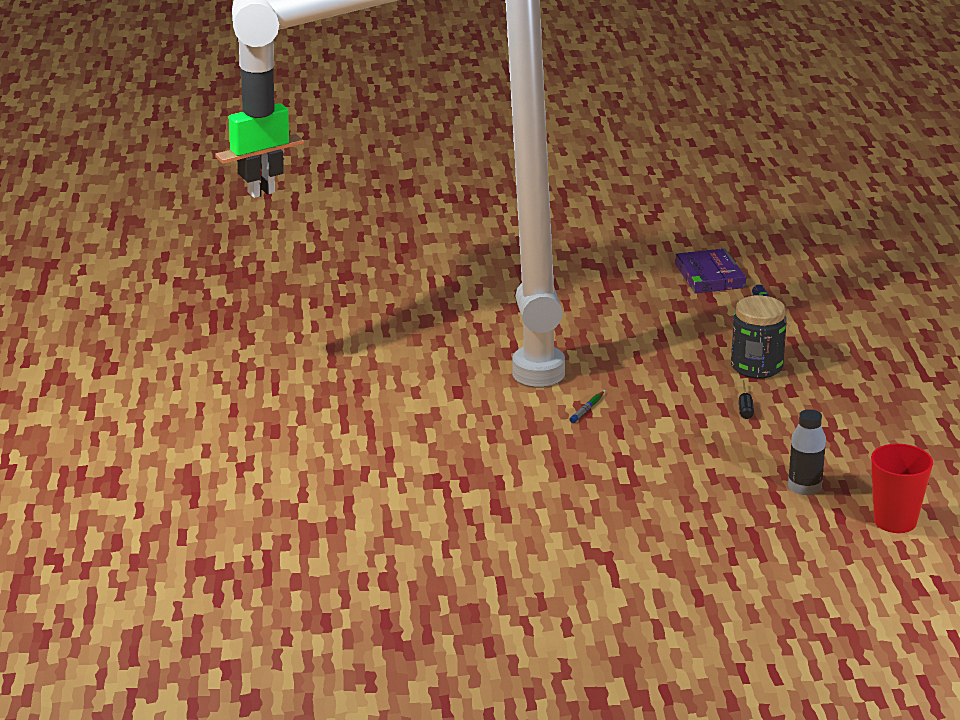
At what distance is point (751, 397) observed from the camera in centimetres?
291.6

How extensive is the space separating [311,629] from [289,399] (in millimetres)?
568

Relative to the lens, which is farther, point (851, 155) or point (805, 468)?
point (851, 155)

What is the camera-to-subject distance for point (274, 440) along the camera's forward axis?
285.4 centimetres

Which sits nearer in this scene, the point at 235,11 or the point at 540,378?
the point at 235,11

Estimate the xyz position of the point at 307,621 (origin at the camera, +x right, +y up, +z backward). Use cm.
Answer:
(-21.4, -32.5, -247.8)

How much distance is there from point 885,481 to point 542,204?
63.4cm

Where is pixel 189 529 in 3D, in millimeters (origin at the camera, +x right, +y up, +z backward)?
(-387, -226, -2659)

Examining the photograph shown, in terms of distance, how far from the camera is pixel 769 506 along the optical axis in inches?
105.95

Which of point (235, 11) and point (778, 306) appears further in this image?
point (778, 306)

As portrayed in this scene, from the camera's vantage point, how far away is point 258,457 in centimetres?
281.5

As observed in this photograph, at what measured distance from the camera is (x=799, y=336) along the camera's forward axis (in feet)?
10.193

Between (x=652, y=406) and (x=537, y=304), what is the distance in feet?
0.741

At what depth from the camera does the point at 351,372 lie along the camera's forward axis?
9.920 feet

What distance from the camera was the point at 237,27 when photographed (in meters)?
2.629

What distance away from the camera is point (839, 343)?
3086 mm

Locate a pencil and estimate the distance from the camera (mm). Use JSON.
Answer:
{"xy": [586, 407], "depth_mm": 2908}

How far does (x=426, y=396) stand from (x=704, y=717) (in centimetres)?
81.6

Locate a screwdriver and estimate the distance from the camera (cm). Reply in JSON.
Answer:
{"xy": [746, 404], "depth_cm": 288.9}
